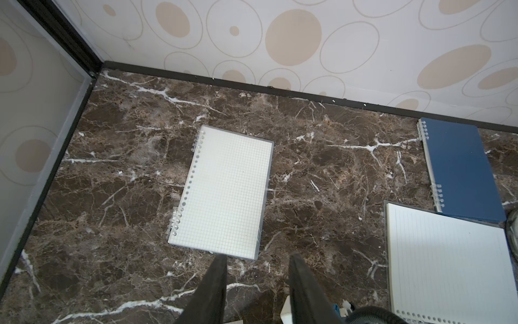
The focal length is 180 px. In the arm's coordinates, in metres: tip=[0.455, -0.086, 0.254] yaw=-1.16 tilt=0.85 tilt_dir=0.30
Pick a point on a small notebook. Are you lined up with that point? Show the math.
Small notebook: at (224, 190)
Where the gripper would land if lowered vertically: (240, 245)
Offset right in the picture ≈ -0.033 m
Offset up in the picture ≈ 0.087 m
Picture right, in the arm's axes = (cos(yaw), sin(yaw)) = (cos(-1.16), sin(-1.16)) = (0.399, -0.917)
Picture up, in the arm's axes = (-sin(yaw), cos(yaw)) = (0.917, 0.399)
Move = offset right × picture right + offset up × picture up = -0.033 × (0.399, -0.917) + 0.087 × (0.917, 0.399) = (0.067, 0.065) m
Target = tip + move = (0.455, -0.086) + (0.067, 0.065) = (0.522, -0.021) m
Length of the move = √(0.067² + 0.065²) = 0.093 m
Lined up (within 0.02 m)? 0.093 ≥ 0.02, so no
